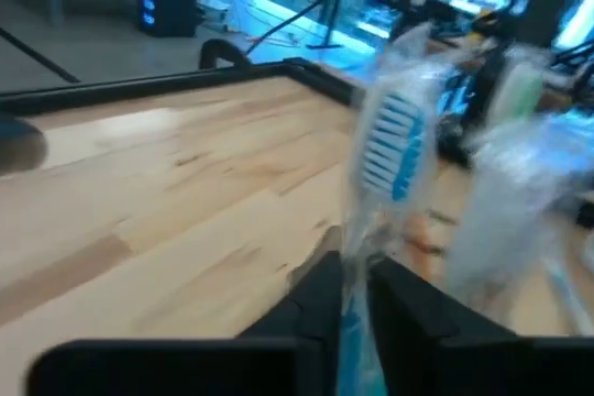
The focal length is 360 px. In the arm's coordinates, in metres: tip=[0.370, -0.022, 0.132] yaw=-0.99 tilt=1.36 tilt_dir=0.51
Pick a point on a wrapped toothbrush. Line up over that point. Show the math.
Wrapped toothbrush: at (388, 155)
Spot straight below the gripper: below the image
Gap right in the image ≈ 0.002 m
Gap up in the image ≈ 0.021 m
Image right, in the arm's axes = (cos(yaw), sin(yaw)) = (cos(-0.99), sin(-0.99)) = (0.549, -0.836)
Image up, in the arm's axes = (-sin(yaw), cos(yaw)) = (0.836, 0.549)
Move = gap right × image right + gap up × image up = 0.002 × (0.549, -0.836) + 0.021 × (0.836, 0.549) = (0.019, 0.010) m
Goal = tip + move = (0.370, -0.022) + (0.019, 0.010) = (0.389, -0.012) m
Distance to move = √(0.019² + 0.010²) = 0.021 m
Lined up to begin with (within 0.02 m)? 0.021 ≥ 0.02, so no
